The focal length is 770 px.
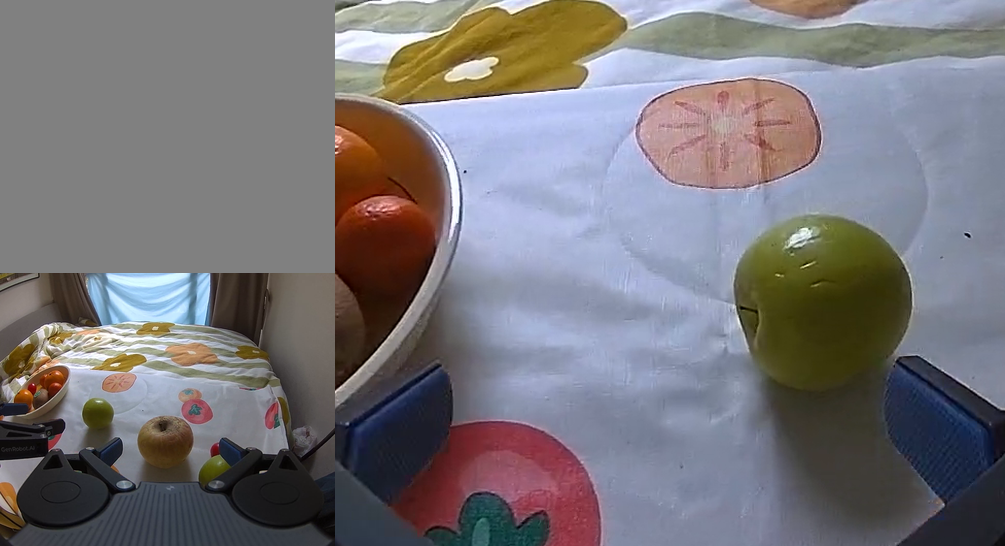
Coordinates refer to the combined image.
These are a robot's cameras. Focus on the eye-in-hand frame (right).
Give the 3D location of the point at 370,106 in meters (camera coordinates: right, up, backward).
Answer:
(-0.130, 0.070, -0.310)

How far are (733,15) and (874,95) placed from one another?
41.5 centimetres

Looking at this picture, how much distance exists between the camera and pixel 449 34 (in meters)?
0.764

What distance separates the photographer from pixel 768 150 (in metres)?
0.325

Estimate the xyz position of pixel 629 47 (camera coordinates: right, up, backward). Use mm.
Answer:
(-38, 202, -675)

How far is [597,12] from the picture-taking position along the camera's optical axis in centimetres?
74.4

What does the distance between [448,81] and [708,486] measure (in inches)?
22.47

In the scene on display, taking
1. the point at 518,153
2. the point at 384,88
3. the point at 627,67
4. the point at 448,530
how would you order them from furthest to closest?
the point at 384,88 → the point at 627,67 → the point at 518,153 → the point at 448,530

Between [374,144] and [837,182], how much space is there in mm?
197

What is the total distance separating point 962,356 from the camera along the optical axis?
0.247m

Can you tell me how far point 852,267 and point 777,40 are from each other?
524 mm

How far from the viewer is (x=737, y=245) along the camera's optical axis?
28.9cm

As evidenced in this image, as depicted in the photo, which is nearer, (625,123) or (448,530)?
(448,530)

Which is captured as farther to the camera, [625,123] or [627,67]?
[627,67]

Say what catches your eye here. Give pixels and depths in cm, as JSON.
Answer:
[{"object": "cream fruit bowl", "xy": [435, 275], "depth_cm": 24.4}, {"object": "smooth green apple", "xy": [823, 300], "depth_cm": 21.8}]

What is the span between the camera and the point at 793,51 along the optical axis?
26.81 inches

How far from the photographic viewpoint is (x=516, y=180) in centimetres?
32.3

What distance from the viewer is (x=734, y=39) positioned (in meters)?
0.694
